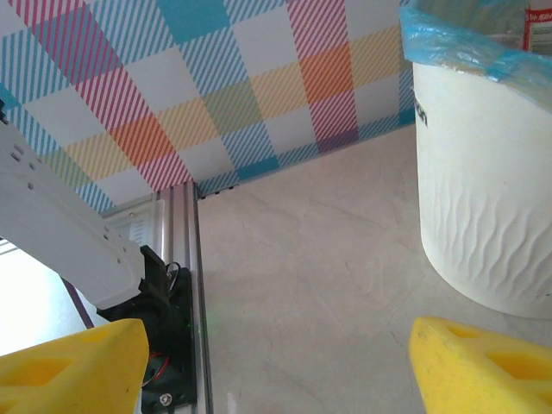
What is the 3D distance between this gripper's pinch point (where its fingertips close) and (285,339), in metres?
0.361

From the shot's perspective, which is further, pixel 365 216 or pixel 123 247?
pixel 365 216

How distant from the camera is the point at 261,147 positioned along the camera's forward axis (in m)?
0.673

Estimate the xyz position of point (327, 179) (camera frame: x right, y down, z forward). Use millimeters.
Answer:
(97, -50, 593)

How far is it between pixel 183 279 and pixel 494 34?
1.682ft

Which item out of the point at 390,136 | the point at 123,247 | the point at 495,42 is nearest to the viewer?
the point at 495,42

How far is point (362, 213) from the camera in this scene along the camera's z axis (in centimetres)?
52.4

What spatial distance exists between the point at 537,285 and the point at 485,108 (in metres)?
0.215

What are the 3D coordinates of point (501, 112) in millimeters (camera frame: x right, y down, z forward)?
(143, -60, 209)

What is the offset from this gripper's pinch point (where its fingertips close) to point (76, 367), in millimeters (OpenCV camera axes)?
(-39, -4, -28)

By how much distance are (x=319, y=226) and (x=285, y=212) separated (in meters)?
0.067

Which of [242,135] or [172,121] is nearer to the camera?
[172,121]

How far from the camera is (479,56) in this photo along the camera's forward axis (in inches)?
7.66

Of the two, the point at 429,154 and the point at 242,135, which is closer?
the point at 429,154

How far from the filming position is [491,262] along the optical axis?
331 mm

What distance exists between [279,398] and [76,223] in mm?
287

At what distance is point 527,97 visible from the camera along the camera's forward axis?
185mm

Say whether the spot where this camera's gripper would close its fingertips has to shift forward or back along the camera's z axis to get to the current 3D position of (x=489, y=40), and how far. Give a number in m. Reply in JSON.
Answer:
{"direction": "forward", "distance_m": 0.103}

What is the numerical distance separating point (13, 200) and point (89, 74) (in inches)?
13.20

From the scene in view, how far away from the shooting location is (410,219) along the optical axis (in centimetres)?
49.3

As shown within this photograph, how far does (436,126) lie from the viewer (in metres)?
0.274

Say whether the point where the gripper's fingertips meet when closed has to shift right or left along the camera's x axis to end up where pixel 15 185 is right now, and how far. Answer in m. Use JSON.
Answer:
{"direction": "left", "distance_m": 0.192}

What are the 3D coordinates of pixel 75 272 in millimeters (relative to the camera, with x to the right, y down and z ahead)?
(-185, 60, 316)

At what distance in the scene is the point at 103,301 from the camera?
0.346m

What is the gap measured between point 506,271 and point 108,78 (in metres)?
0.584

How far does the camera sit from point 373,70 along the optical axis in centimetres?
60.2

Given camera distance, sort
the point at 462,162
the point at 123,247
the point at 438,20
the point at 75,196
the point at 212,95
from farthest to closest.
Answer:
1. the point at 212,95
2. the point at 123,247
3. the point at 75,196
4. the point at 462,162
5. the point at 438,20
